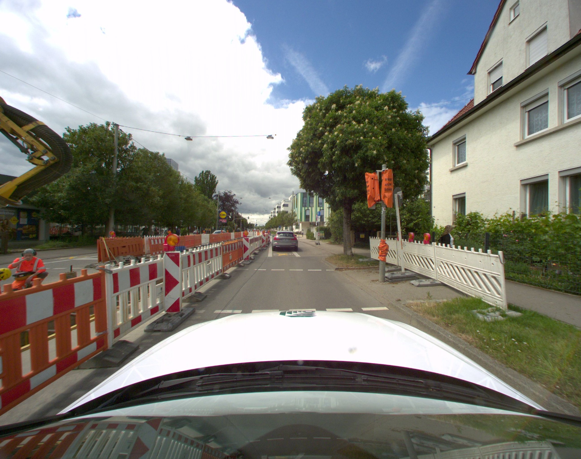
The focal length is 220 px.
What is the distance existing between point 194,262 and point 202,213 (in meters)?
38.3

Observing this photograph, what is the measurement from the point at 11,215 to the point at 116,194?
6.34m

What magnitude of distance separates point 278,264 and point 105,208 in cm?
1591

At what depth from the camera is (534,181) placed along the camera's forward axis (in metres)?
8.41

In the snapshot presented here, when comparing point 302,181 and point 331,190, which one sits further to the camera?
point 302,181

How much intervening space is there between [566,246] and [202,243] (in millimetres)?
21690

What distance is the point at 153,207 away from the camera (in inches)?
831

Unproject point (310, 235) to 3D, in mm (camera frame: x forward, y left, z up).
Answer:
(33317, -2426, -1067)

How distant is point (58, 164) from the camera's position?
4.96 metres

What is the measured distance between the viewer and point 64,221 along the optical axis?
58.3 feet

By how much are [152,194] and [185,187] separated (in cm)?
1247

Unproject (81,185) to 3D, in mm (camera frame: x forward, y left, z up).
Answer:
(16442, 16142, 3229)

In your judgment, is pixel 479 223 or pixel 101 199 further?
pixel 101 199

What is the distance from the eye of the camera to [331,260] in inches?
387

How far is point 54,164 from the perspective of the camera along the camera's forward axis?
4858 millimetres

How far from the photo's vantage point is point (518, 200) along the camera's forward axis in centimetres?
896

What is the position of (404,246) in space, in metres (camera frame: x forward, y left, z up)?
(7.28, -3.68, -0.60)

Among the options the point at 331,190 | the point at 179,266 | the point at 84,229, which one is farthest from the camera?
the point at 84,229

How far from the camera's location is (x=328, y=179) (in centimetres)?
973

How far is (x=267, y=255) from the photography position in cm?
1277

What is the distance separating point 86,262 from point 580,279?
1700 centimetres

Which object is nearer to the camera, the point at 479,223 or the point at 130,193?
the point at 479,223

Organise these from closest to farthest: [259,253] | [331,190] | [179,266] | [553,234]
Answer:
[179,266] < [553,234] < [331,190] < [259,253]
